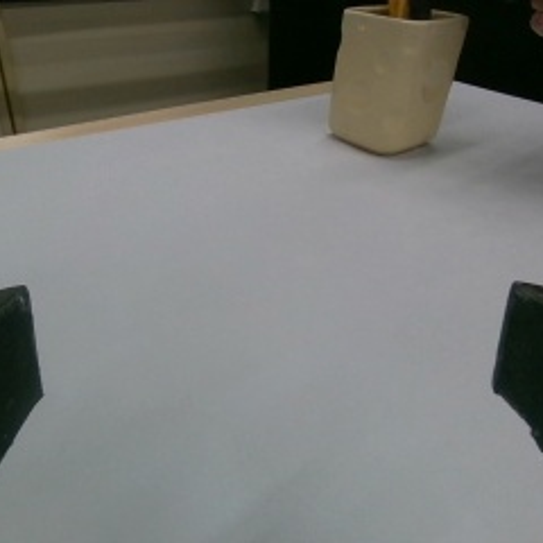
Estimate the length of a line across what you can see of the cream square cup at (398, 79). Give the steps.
Actual size: about 9.7 cm
Edge pixels: (335, 69), (448, 88)
Apparent size = sqrt((448 - 335)^2 + (88 - 69)^2) = 115 px
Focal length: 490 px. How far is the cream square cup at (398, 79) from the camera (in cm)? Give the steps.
Distance = focal length * actual size / apparent size = 490 * 9.7 / 115 = 41.3 cm
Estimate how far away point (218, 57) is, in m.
1.676
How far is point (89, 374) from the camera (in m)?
0.215
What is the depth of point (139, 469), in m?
0.178
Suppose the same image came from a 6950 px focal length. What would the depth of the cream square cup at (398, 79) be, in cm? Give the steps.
Distance = focal length * actual size / apparent size = 6950 * 9.7 / 115 = 586.2 cm
